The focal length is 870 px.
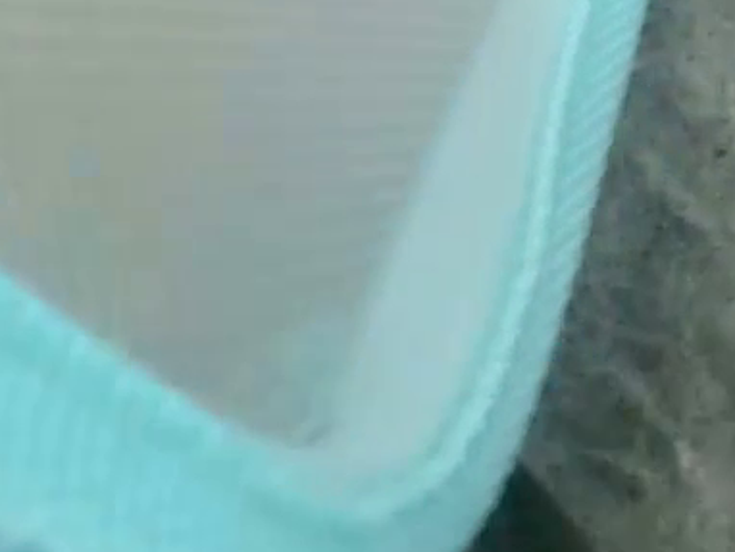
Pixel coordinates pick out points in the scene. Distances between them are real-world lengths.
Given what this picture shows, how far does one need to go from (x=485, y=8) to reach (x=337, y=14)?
0.028 m

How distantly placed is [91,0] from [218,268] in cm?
5.2

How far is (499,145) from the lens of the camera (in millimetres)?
150

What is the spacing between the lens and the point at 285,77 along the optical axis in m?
0.150

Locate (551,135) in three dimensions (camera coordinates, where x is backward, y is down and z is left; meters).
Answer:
(-0.150, -0.024, -0.031)

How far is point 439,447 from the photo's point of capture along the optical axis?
109 mm

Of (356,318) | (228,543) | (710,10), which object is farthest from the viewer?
(710,10)

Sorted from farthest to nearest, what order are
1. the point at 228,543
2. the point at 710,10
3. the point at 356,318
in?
the point at 710,10 > the point at 356,318 > the point at 228,543

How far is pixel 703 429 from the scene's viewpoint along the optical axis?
0.159 m

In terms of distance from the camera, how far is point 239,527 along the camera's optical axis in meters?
0.090

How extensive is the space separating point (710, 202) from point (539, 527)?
0.281 feet

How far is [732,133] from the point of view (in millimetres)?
164

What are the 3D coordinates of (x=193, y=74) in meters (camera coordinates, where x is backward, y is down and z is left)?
(-0.146, -0.035, 0.030)

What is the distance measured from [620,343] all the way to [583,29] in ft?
0.183

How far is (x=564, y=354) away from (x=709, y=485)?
3.3cm

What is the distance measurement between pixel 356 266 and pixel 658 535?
0.068 metres

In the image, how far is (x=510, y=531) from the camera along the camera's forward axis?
0.099 meters

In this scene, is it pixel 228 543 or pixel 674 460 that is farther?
pixel 674 460

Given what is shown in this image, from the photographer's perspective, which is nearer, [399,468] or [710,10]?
[399,468]

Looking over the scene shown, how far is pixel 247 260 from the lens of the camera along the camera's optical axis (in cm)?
14.2

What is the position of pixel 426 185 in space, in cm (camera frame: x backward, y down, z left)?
(-15.1, -1.6, -1.0)

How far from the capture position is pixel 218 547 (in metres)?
0.089

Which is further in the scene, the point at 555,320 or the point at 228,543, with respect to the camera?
the point at 555,320
